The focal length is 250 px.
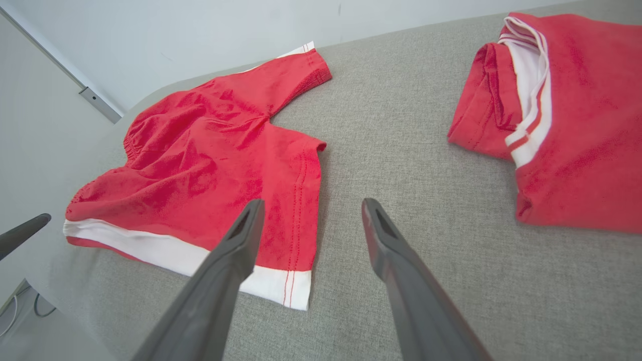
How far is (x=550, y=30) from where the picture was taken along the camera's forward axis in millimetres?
172

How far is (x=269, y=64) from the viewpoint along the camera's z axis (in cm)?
35.9

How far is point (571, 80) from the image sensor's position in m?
0.150

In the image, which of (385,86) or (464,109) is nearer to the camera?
(464,109)

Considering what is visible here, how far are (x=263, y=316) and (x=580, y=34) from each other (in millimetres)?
295

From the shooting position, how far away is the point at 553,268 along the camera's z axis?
0.119 meters

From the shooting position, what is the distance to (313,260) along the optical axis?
6.56 inches

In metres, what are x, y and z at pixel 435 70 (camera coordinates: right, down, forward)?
(0.110, -0.105, 0.233)

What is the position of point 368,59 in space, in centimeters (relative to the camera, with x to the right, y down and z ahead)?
(5.7, -14.3, 29.0)

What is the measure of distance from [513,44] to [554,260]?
16.3 cm

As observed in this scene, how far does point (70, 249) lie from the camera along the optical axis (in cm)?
30.7

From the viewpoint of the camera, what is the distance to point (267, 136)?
241 millimetres

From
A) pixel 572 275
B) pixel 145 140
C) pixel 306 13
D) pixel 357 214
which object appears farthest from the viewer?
pixel 306 13

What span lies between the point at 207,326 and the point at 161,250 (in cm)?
20.5

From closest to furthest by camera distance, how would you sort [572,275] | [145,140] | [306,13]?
[572,275] < [145,140] < [306,13]

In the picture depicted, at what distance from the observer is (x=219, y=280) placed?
0.070m

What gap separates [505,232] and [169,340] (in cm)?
15.9

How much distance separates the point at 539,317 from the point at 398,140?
0.134 m

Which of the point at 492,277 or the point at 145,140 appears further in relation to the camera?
the point at 145,140

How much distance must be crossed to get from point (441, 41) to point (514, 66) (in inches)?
4.43

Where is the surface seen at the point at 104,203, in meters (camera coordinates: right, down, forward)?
(-0.218, 0.023, 0.243)

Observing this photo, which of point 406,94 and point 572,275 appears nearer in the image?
point 572,275

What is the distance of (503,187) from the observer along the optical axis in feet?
0.483
